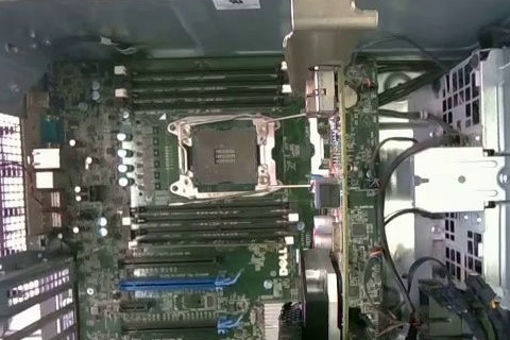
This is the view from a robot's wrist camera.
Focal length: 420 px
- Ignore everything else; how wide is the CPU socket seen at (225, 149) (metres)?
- 0.085 metres
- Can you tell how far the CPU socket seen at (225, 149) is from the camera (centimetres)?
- 38.5 centimetres
